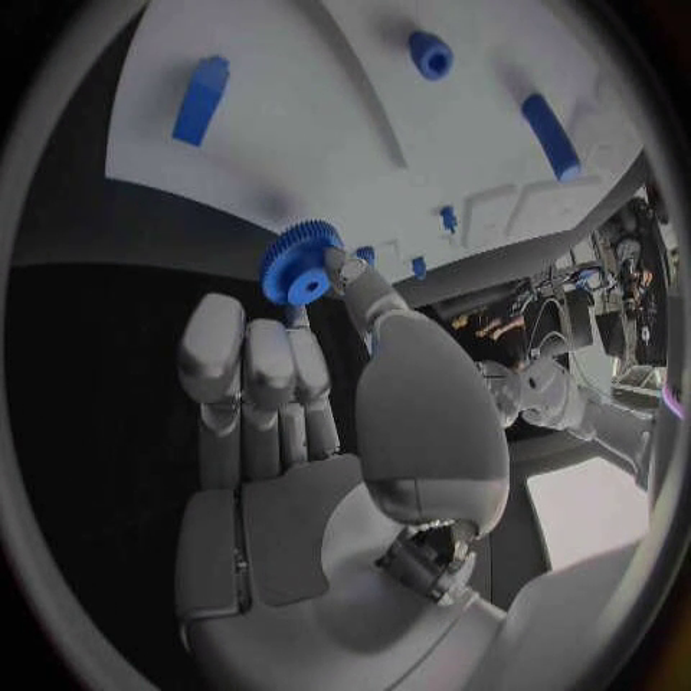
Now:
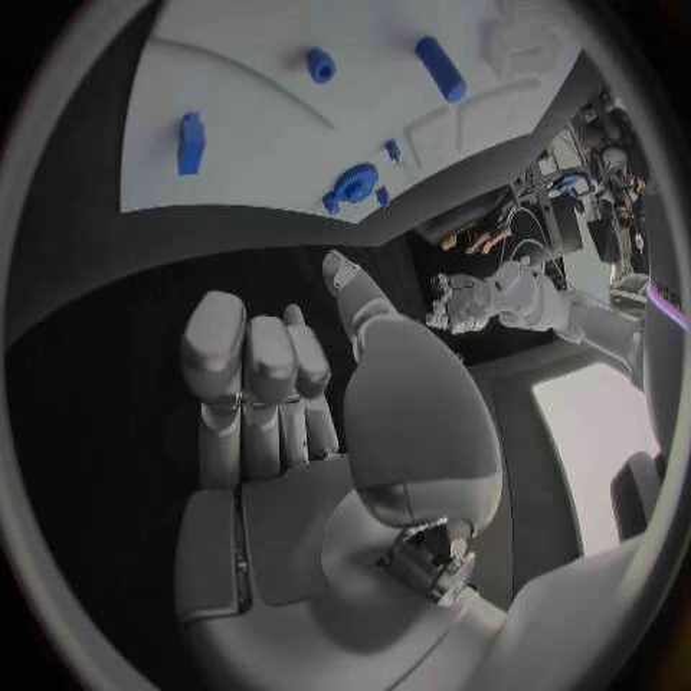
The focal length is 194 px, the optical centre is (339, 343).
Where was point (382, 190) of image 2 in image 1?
[419, 260]
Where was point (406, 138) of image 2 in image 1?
[464, 210]
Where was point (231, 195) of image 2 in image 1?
[252, 209]
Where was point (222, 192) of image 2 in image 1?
[241, 201]
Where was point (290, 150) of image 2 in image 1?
[338, 177]
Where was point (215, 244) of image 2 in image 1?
[224, 263]
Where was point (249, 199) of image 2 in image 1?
[274, 224]
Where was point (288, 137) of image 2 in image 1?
[341, 158]
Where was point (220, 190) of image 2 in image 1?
[240, 199]
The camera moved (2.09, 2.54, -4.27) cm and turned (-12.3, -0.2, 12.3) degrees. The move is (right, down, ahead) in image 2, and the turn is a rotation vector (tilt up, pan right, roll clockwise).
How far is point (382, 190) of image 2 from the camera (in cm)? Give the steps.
Match in image 1: (419, 260)
Lens distortion: too large to triangulate
Depth ≈ 27.3 cm
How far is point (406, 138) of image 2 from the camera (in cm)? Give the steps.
Match in image 1: (464, 210)
Lens distortion: too large to triangulate
Depth ≈ 16.9 cm
